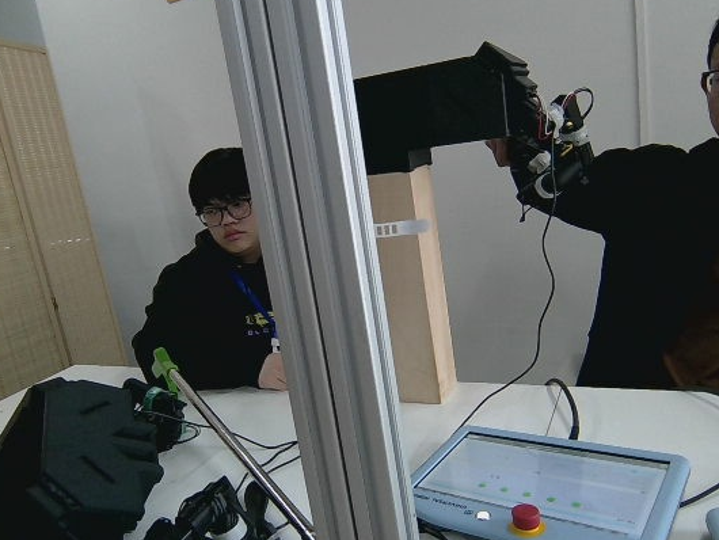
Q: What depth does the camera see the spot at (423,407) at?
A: Roughly 107cm from the viewpoint.
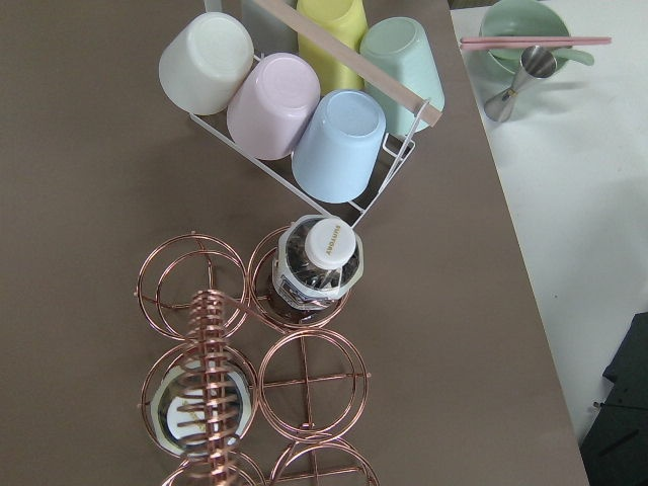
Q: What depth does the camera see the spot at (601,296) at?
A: Roughly 62cm from the viewpoint.
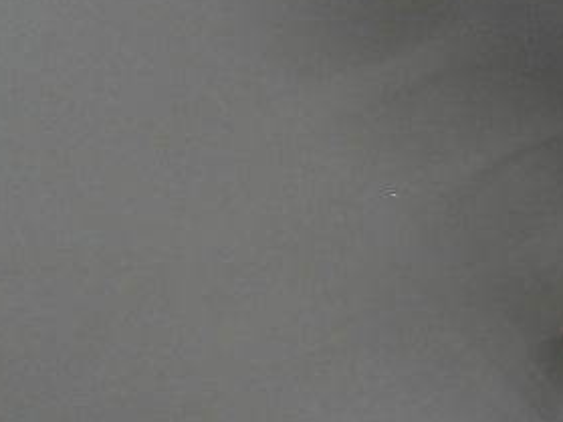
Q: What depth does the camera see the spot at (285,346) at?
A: Roughly 44cm from the viewpoint.
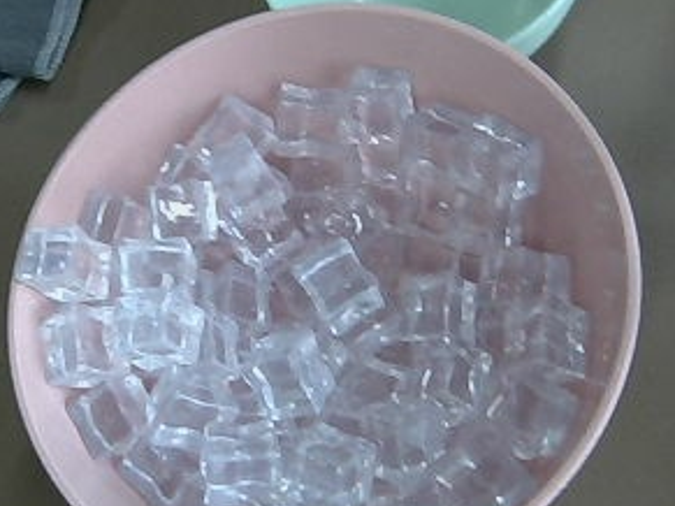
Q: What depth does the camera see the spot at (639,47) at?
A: Roughly 45cm from the viewpoint.
